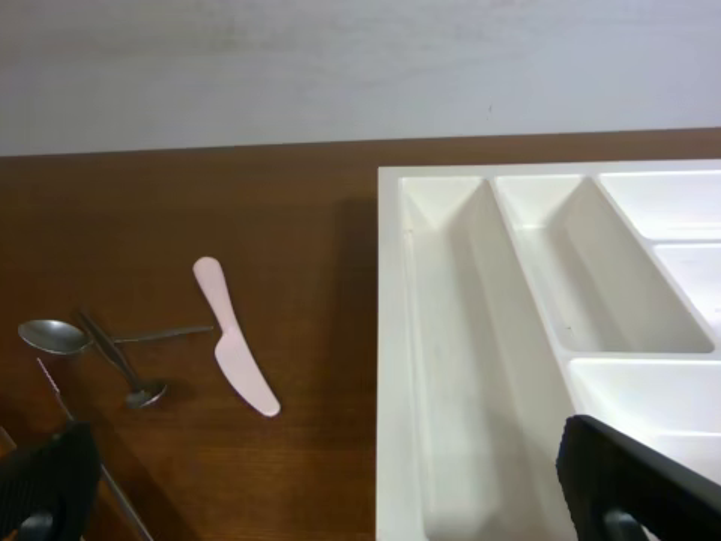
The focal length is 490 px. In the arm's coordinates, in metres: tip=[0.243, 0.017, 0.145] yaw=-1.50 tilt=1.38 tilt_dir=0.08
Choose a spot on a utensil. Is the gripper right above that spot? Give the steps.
Utensil: pixel (125, 504)
Where the gripper would land: below the image
Gap right in the image ≈ -0.113 m
Gap up in the image ≈ 0.069 m
Image right, in the arm's axes = (cos(yaw), sin(yaw)) = (cos(-1.50), sin(-1.50)) = (0.071, -0.997)
Image up, in the arm's axes = (-sin(yaw), cos(yaw)) = (0.997, 0.071)
Move = gap right × image right + gap up × image up = -0.113 × (0.071, -0.997) + 0.069 × (0.997, 0.071) = (0.061, 0.118) m
Goal = tip + move = (0.243, 0.017) + (0.061, 0.118) = (0.304, 0.135) m
Distance to move = √(0.061² + 0.118²) = 0.133 m
Lined up (within 0.02 m)? 0.133 ≥ 0.02, so no
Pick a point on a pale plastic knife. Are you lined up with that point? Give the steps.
Pale plastic knife: pixel (232, 352)
Where the gripper would land: below the image
Gap right in the image ≈ -0.076 m
Gap up in the image ≈ 0.174 m
Image right, in the arm's axes = (cos(yaw), sin(yaw)) = (cos(-1.50), sin(-1.50)) = (0.071, -0.997)
Image up, in the arm's axes = (-sin(yaw), cos(yaw)) = (0.997, 0.071)
Move = gap right × image right + gap up × image up = -0.076 × (0.071, -0.997) + 0.174 × (0.997, 0.071) = (0.168, 0.088) m
Goal = tip + move = (0.243, 0.017) + (0.168, 0.088) = (0.411, 0.105) m
Distance to move = √(0.168² + 0.088²) = 0.190 m
Lined up (within 0.02 m)? 0.190 ≥ 0.02, so no
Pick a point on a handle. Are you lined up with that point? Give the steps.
Handle: pixel (208, 271)
Where the gripper would land: below the image
Gap right in the image ≈ -0.112 m
Gap up in the image ≈ 0.267 m
Image right, in the arm's axes = (cos(yaw), sin(yaw)) = (cos(-1.50), sin(-1.50)) = (0.071, -0.997)
Image up, in the arm's axes = (-sin(yaw), cos(yaw)) = (0.997, 0.071)
Move = gap right × image right + gap up × image up = -0.112 × (0.071, -0.997) + 0.267 × (0.997, 0.071) = (0.258, 0.131) m
Goal = tip + move = (0.243, 0.017) + (0.258, 0.131) = (0.501, 0.148) m
Distance to move = √(0.258² + 0.131²) = 0.289 m
Lined up (within 0.02 m)? 0.289 ≥ 0.02, so no
